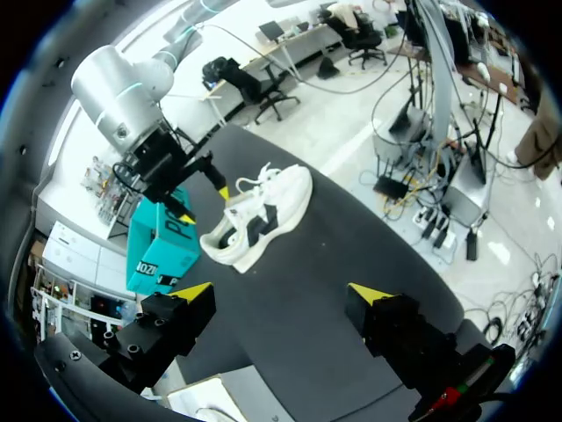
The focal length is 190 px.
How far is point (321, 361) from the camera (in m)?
0.250
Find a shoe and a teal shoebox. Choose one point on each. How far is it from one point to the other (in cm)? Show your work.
Shoe: pixel (266, 211), depth ≈ 37.3 cm
Teal shoebox: pixel (162, 243), depth ≈ 42.1 cm
Gap in the image plane ≈ 30.0 cm
Depth gap = 42.1 - 37.3 = 4.8 cm
Distance = sqrt(gap in the image plane^2 + depth gap^2) = sqrt(30.0^2 + 4.8^2) = 30.4 cm
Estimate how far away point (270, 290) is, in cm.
36.6
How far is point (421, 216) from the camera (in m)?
0.782
